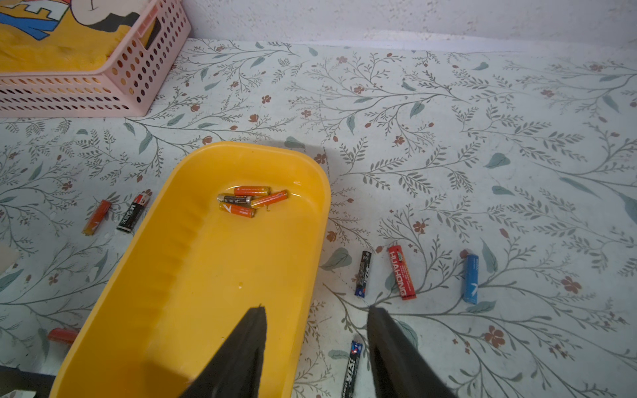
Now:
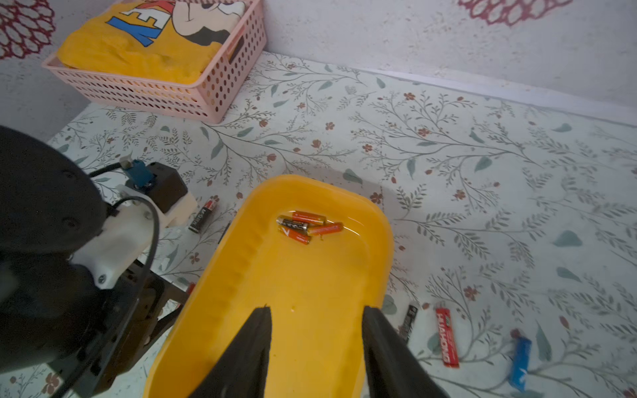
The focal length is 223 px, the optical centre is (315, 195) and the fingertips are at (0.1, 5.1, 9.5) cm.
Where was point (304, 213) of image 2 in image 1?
[247, 187]
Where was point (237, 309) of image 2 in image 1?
[179, 298]
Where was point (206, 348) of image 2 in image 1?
[143, 346]
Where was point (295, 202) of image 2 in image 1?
[235, 175]
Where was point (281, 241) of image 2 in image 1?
[224, 219]
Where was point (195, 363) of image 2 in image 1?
[128, 365]
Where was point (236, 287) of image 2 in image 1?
[175, 274]
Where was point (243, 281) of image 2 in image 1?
[183, 267]
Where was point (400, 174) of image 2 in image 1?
[341, 132]
